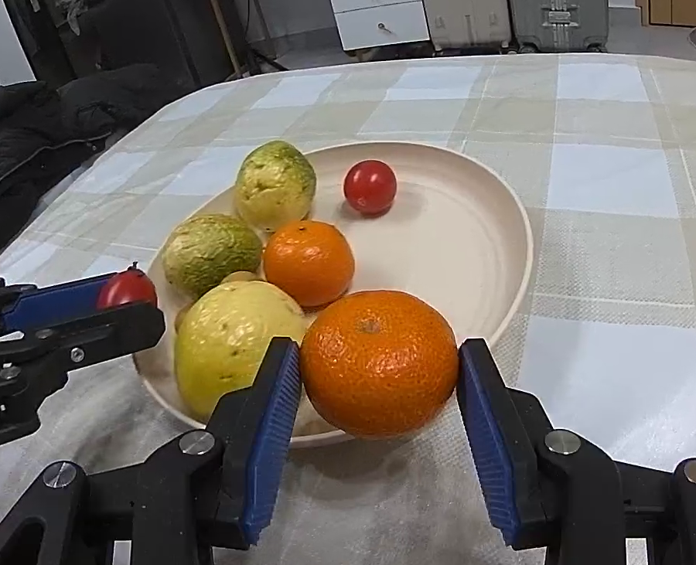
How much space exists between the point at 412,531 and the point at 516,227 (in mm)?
147

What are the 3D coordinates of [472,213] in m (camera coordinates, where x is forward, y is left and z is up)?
(0.255, -0.069, 0.038)

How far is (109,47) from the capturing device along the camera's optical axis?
2.422 m

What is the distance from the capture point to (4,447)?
224 mm

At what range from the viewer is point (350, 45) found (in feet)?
6.456

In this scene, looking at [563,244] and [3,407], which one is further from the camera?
[563,244]

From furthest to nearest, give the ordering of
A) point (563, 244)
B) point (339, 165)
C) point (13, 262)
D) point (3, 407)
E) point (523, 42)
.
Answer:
point (523, 42)
point (13, 262)
point (339, 165)
point (563, 244)
point (3, 407)

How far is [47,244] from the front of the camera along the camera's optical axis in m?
0.400

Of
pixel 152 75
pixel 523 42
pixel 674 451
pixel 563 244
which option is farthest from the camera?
pixel 523 42

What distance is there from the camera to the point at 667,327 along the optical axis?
0.178 metres

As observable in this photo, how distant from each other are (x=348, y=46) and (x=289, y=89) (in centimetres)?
168.7

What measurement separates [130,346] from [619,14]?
2.873 metres

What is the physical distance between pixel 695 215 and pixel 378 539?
23.7 cm

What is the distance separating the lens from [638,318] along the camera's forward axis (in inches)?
7.37

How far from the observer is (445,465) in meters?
0.169

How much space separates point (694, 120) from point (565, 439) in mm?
342

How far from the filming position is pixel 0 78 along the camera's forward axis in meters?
2.822

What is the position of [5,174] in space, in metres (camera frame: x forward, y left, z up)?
(0.650, 0.597, 0.169)

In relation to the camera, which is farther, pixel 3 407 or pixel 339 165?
pixel 339 165

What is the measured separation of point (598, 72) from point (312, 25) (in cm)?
262.7

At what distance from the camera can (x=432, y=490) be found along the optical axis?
0.163 meters

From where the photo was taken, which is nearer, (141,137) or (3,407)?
(3,407)

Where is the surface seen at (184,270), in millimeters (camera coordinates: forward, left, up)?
(235, 84, 5)
